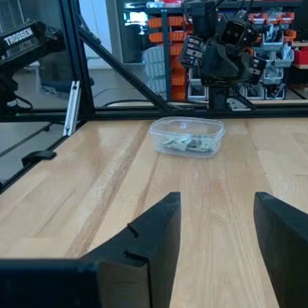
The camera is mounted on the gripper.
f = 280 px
[request] How far does the table seen at x=218, y=217 lie from the point of view of this shot? Round it.
[reply] 35 cm.
[request] Could you estimate how far the surface at x=259, y=186 is from the camera? Round it.
[reply] 41 cm.
[request] Estimate how far the table seen at x=218, y=217 lies from the surface at x=82, y=211 in the physical scene. Round it.
[reply] 18 cm.
[request] Work out how far the surface at x=23, y=128 is from the camera's viewpoint. Round it.
[reply] 78 cm.
[request] which of the surface at x=276, y=24 and the surface at x=292, y=185 does the camera see from farther away
[reply] The surface at x=276, y=24.
[request] From the camera's viewpoint, is the surface at x=115, y=129 closer in than the surface at x=62, y=167? Reply YES or NO.
[reply] NO.
